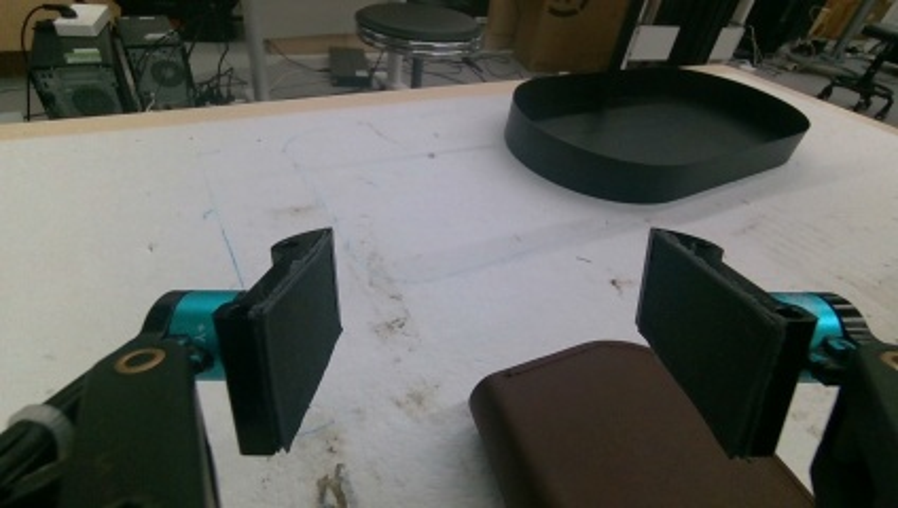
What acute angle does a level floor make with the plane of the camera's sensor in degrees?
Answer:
51°.
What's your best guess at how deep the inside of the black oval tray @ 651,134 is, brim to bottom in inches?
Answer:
1 inch.
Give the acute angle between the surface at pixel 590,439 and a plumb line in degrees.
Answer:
89°.
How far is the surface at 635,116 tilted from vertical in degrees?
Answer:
89°.
